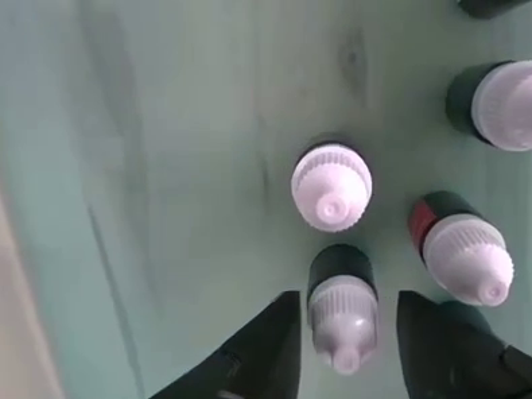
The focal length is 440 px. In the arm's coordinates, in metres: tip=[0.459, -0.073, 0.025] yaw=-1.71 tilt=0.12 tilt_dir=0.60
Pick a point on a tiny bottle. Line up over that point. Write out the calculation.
Tiny bottle: pixel (342, 295)
Spot straight below the gripper: (357, 314)
Error right in the picture ≈ -0.004 m
Error up in the picture ≈ 0.009 m
Picture right, in the arm's axes = (cos(yaw), sin(yaw)) = (cos(-1.71), sin(-1.71)) = (-0.139, -0.990)
Picture up, in the arm's axes = (-sin(yaw), cos(yaw)) = (0.990, -0.139)
Move = error right × picture right + error up × picture up = -0.004 × (-0.139, -0.990) + 0.009 × (0.990, -0.139) = (0.009, 0.003) m
New position = tip + move = (0.459, -0.073) + (0.009, 0.003) = (0.468, -0.070) m
Length of the move = √(0.009² + 0.003²) = 0.009 m
Lined up already (within 0.02 m)? 0.009 < 0.02, so yes
